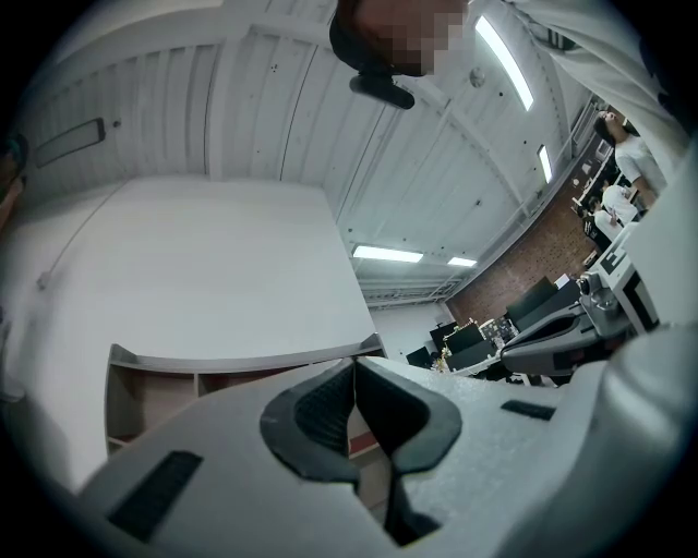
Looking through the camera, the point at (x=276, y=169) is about 135.4 centimetres away.
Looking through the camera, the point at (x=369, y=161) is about 156.1 centimetres away.
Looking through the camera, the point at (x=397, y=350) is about 389.0 centimetres away.
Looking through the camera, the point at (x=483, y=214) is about 274.8 centimetres away.
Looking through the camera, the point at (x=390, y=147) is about 147.7 centimetres away.
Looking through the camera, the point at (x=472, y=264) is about 366.0 centimetres away.
